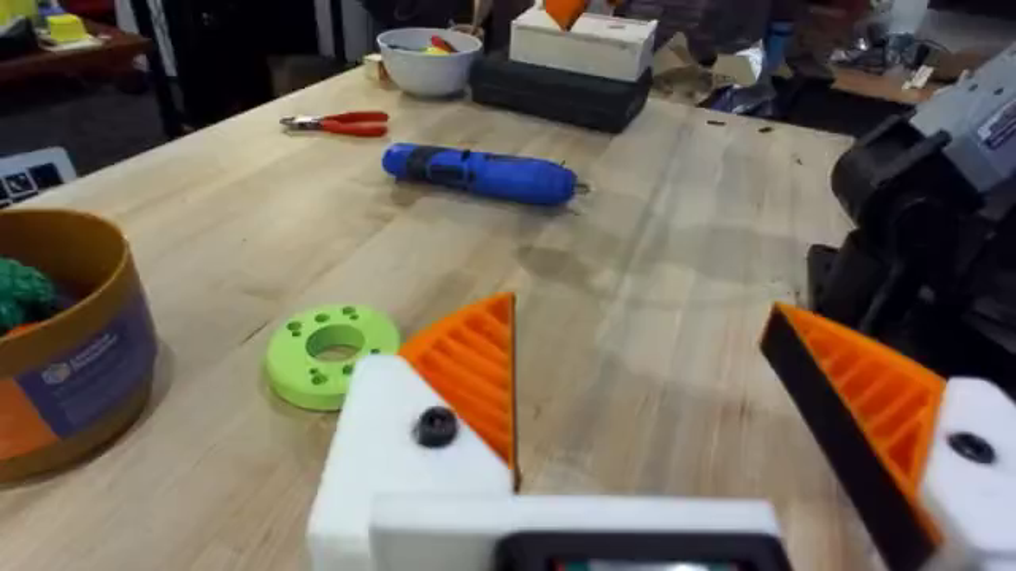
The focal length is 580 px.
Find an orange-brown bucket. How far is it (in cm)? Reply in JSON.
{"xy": [72, 343], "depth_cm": 28.2}
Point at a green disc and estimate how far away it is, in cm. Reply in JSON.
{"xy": [332, 352], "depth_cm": 40.2}
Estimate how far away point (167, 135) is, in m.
2.706
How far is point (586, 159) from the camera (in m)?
0.717
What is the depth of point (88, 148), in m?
2.733
